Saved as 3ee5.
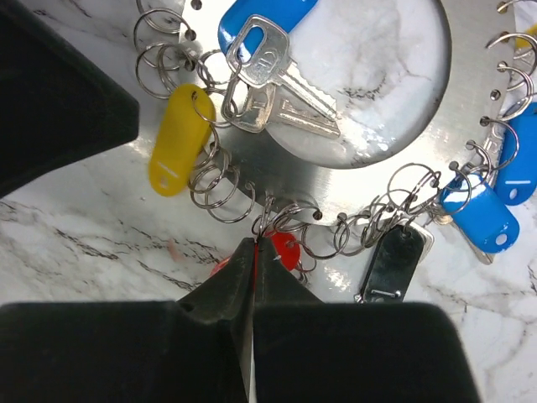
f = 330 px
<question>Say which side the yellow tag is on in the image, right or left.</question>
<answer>left</answer>
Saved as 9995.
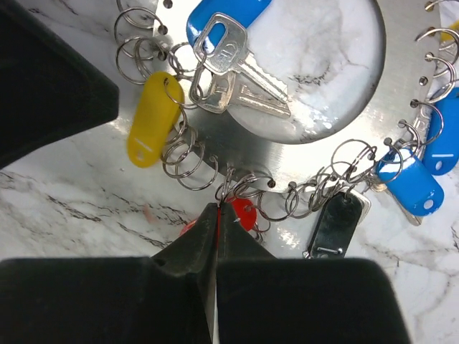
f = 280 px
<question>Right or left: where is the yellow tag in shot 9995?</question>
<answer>left</answer>
